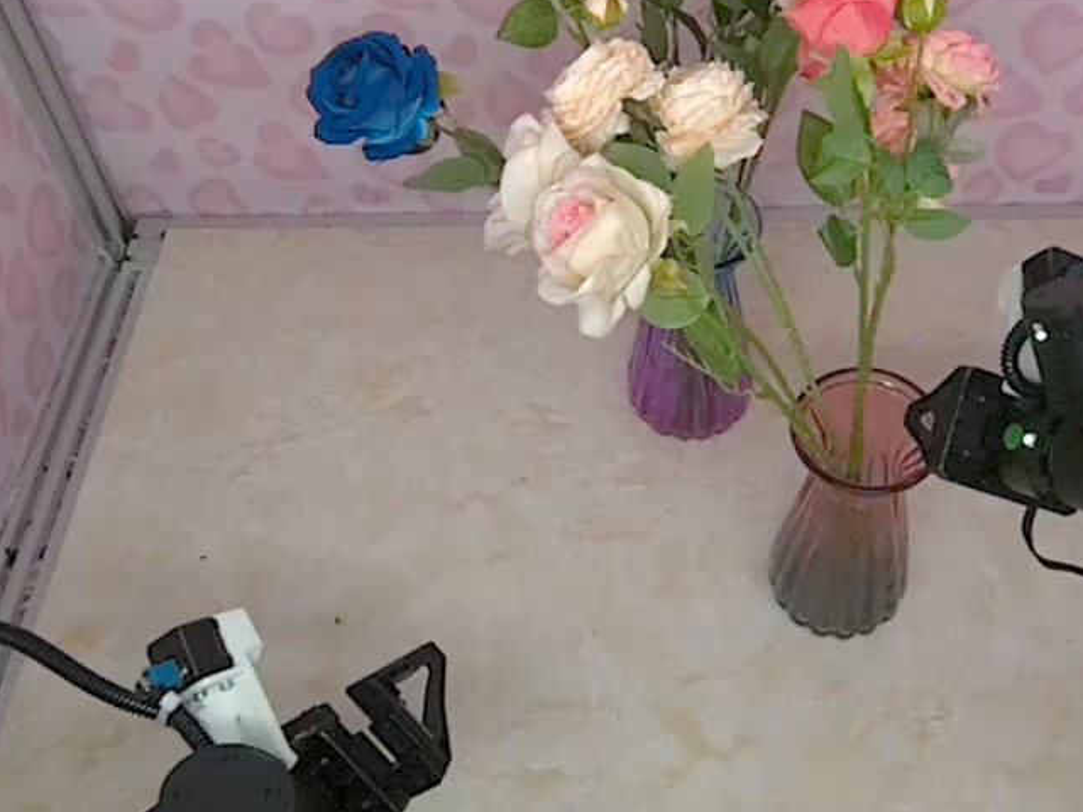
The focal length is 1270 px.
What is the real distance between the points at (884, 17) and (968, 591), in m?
0.468
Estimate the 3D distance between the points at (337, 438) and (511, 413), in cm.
14.9
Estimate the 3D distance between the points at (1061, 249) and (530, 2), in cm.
37.2
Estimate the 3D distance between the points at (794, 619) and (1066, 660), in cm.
20.6
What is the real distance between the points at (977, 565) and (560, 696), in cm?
33.7
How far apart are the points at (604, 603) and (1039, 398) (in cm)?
40.3
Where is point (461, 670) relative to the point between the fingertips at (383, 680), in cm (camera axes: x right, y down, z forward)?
1.8, 4.6, 19.1
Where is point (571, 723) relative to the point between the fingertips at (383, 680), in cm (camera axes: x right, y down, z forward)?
10.2, 7.5, 15.7
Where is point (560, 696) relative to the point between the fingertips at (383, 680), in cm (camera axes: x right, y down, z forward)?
9.4, 6.0, 17.3
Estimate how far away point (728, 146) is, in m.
0.733
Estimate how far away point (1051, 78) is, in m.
1.149
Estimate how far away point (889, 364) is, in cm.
82.7
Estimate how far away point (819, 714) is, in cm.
91.5
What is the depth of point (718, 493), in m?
1.036
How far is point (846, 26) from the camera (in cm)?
71.7
